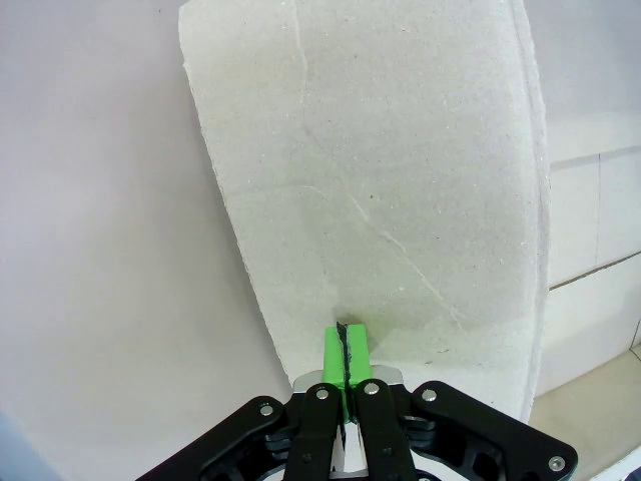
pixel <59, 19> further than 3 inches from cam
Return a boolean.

true

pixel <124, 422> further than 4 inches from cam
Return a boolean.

true

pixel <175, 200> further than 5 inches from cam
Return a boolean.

true

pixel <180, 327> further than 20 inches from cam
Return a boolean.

false

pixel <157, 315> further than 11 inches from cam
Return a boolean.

false

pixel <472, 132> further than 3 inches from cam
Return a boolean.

true

